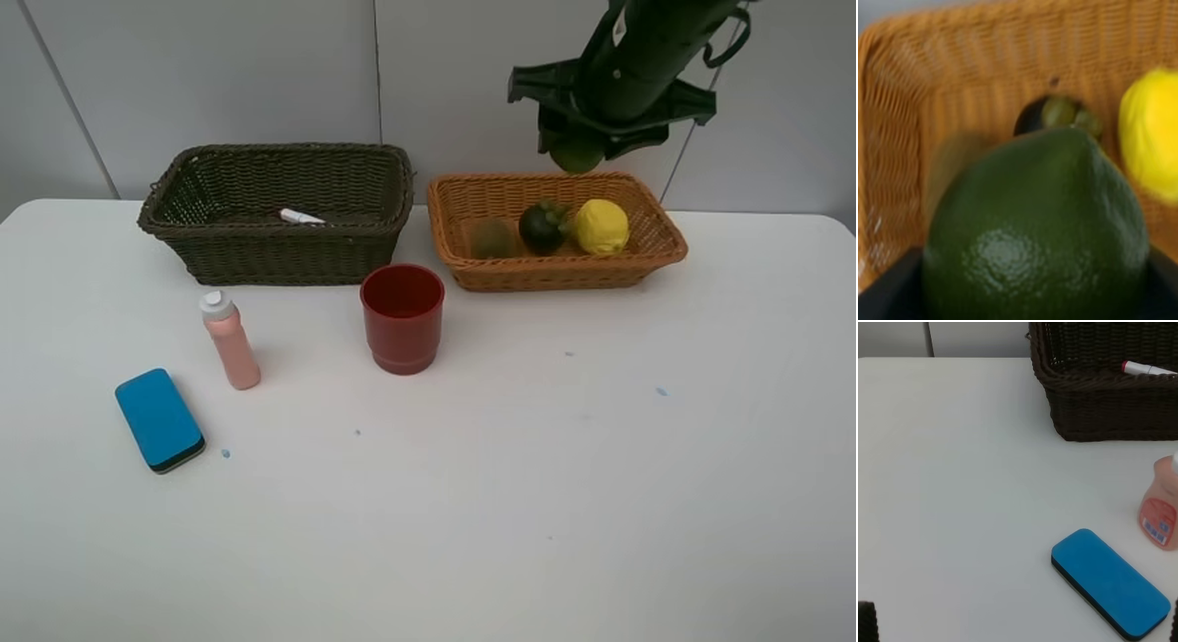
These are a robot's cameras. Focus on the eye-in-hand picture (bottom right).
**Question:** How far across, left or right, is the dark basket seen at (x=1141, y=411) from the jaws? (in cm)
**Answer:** Right by 17.7cm

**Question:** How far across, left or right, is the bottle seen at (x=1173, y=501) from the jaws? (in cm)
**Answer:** Right by 16.9cm

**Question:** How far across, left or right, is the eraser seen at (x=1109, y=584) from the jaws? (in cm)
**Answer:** Right by 10.3cm

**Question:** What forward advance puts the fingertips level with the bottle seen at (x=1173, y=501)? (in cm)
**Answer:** 26.5cm

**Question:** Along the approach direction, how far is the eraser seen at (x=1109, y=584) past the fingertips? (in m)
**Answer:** 0.233m

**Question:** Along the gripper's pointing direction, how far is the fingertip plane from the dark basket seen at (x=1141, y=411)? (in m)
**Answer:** 0.402m

